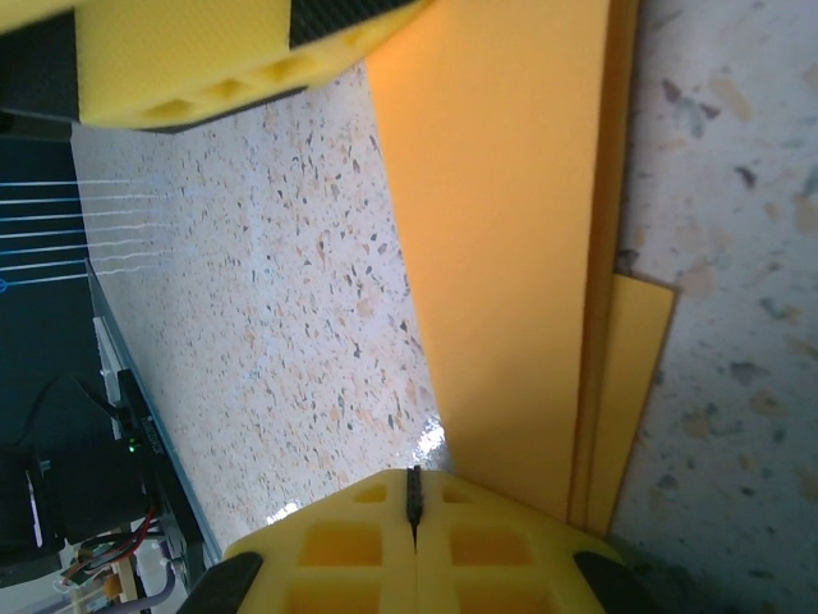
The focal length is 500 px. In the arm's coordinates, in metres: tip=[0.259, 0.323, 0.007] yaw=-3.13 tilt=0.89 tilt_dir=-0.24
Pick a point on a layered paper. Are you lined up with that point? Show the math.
Layered paper: pixel (511, 255)
Spot straight below the gripper: (439, 487)
Gap right in the image: about 0.020 m
Gap up in the image: about 0.048 m
Image right, in the arm's axes = (cos(yaw), sin(yaw)) = (cos(-3.13), sin(-3.13)) = (-1.000, -0.012)
Image up, in the arm's axes = (-sin(yaw), cos(yaw)) = (0.012, -1.000)
Move = gap right * image right + gap up * image up = 0.020 * (-1.000, -0.012) + 0.048 * (0.012, -1.000) = (-0.019, -0.048) m
Target = tip + move = (0.259, 0.323) + (-0.019, -0.048) = (0.240, 0.275) m
Length of the move = sqrt((-0.019)^2 + (-0.048)^2) = 0.052 m
Lined up (within 0.02 m)? 0.052 >= 0.02, so no
